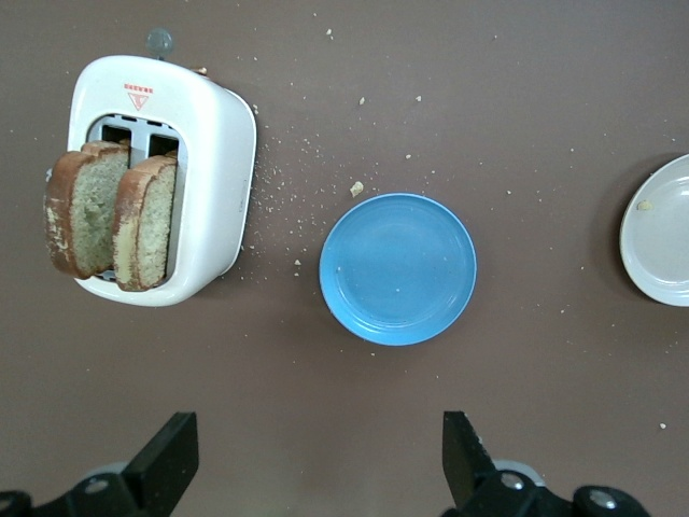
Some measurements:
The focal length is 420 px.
Does a 10 cm opening suffice to grasp the blue plate @ column 398, row 259 across its width? Yes or no?
Answer:
No.
Given the blue plate @ column 398, row 259 and the slice @ column 82, row 183, return the one farther from the camera. Answer in a sentence.
Answer:
When the blue plate @ column 398, row 259 and the slice @ column 82, row 183 are compared by camera distance, the farther is the blue plate.
Please estimate how far the slice @ column 82, row 183 lies from the white toaster @ column 154, row 102. Answer in a sentence.
Answer:
The distance separating the slice @ column 82, row 183 and the white toaster @ column 154, row 102 is roughly 9.3 cm.
Tell me how far into the scene the white toaster @ column 154, row 102 sits, measured from the camera. Answer in a sentence.
Answer:
The white toaster @ column 154, row 102 appears at a camera distance of 34.9 cm.
